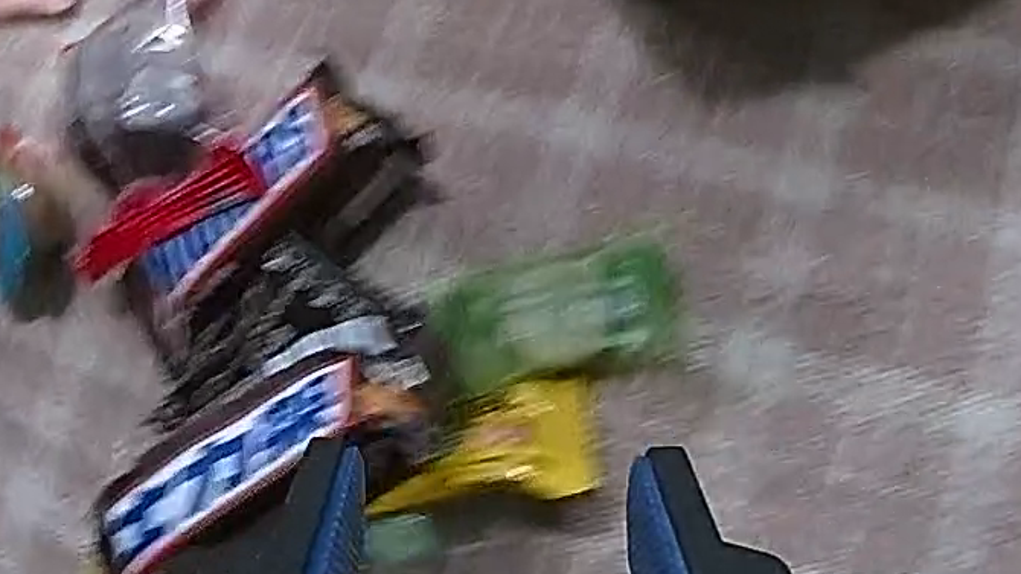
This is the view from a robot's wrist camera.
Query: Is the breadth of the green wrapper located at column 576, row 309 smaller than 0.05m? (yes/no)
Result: yes
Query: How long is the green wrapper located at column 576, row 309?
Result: about 4.7cm
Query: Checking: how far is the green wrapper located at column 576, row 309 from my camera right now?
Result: about 18.2cm
